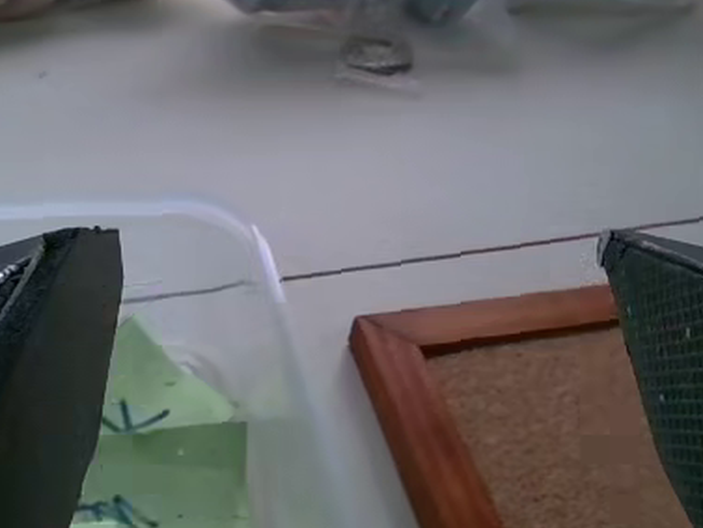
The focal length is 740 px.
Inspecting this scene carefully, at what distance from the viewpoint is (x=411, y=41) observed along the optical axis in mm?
451

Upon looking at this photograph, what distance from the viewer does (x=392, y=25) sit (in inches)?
18.18

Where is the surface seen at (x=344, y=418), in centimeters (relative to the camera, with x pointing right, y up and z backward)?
(-0.3, -5.1, -25.1)

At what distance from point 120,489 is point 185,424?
0.088 ft

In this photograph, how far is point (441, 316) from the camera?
0.915 ft

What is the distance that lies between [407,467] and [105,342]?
160 millimetres

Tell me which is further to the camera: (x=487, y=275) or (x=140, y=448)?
(x=487, y=275)

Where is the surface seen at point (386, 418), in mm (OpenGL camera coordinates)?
(11, -50, -248)

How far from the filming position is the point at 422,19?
470mm

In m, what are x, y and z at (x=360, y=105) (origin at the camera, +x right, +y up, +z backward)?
(0.005, 0.086, -0.396)

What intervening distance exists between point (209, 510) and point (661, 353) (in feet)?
0.506

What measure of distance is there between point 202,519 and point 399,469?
64mm

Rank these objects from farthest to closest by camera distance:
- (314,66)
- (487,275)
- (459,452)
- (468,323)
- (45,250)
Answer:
(314,66) > (487,275) > (468,323) > (459,452) > (45,250)

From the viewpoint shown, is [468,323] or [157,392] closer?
[157,392]

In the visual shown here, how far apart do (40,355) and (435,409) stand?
19.2 centimetres

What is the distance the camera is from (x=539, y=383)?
0.268 m

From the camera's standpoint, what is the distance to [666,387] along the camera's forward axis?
0.093 m

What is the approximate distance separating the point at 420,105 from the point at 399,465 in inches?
8.89

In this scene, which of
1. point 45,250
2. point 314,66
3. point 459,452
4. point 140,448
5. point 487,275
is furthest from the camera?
point 314,66

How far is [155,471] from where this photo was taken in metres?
0.215

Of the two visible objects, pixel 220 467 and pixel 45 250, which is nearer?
pixel 45 250

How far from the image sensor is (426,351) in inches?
10.60

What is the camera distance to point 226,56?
1.333 ft
